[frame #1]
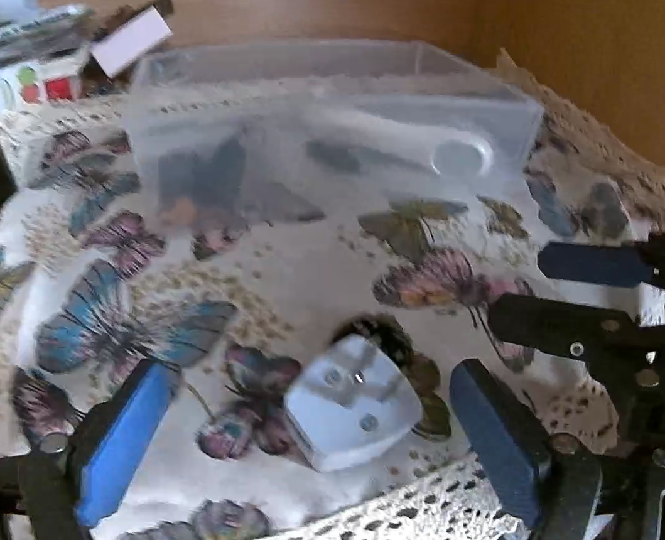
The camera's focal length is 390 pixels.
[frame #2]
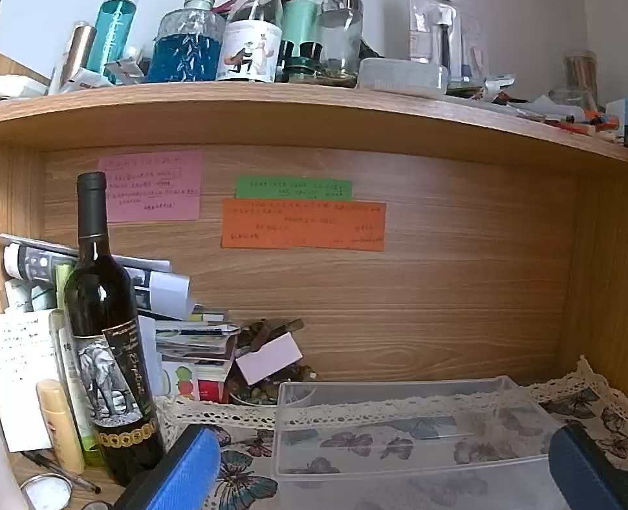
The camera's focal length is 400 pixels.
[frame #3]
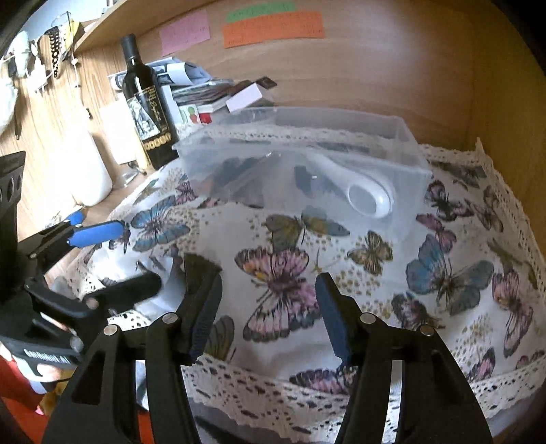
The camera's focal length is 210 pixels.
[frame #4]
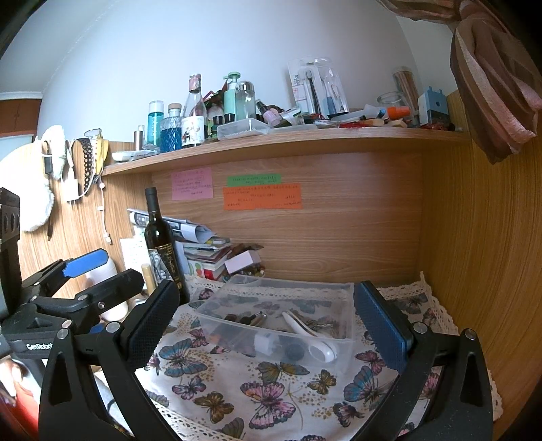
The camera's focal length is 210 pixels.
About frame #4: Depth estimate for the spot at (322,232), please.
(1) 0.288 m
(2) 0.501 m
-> 2
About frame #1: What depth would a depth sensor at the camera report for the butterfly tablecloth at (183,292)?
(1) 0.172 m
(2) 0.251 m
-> 1
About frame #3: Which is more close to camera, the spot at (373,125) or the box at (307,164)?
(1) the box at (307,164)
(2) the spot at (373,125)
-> 1
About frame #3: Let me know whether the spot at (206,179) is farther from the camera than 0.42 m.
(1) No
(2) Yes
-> 1
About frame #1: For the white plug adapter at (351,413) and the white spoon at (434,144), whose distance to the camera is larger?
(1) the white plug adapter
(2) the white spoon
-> 2
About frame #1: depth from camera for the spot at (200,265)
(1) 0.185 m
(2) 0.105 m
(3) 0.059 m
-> 1
